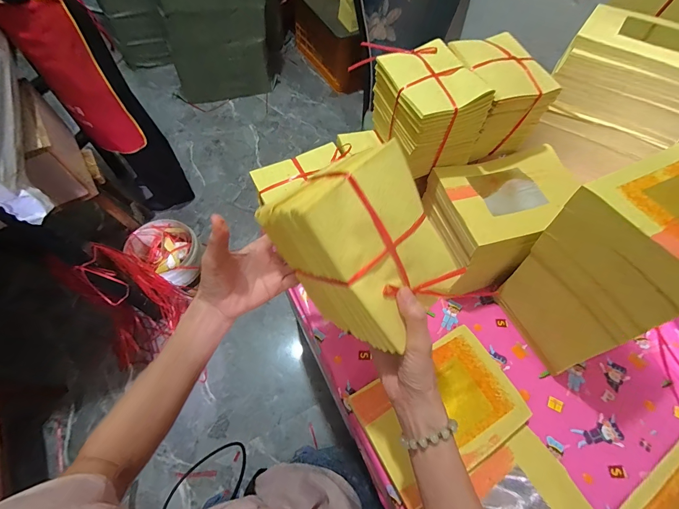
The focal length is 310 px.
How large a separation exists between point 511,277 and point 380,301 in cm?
34.7

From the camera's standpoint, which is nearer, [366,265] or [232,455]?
[366,265]

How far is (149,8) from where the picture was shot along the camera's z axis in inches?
68.05

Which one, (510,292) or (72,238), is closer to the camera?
(510,292)

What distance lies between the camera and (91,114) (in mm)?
1043

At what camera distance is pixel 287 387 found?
1.178 metres

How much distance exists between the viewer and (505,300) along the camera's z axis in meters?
0.551

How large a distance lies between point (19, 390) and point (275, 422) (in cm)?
94.3

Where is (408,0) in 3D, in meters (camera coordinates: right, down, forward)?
(0.218, -0.799, 0.976)

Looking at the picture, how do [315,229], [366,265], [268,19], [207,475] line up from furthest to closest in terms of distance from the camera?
[268,19]
[207,475]
[366,265]
[315,229]

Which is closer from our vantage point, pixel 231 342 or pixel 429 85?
pixel 429 85

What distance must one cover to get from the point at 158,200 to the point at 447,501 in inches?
66.11

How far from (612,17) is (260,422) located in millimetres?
1391

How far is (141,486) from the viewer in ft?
3.298

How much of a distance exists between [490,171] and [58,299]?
1542mm

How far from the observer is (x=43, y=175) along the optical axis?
81.7 cm

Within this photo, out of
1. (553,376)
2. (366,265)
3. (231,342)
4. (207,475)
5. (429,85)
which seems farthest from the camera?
(231,342)

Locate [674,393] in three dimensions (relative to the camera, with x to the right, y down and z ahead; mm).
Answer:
(551, 228, 512)

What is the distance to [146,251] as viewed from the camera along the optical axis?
1191mm

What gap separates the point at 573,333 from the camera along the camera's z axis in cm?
46.2

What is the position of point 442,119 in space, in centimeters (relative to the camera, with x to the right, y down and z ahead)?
(14.8, -19.5, 44.7)

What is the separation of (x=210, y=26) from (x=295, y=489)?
190.1cm

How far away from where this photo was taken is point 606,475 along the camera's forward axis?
45.2cm
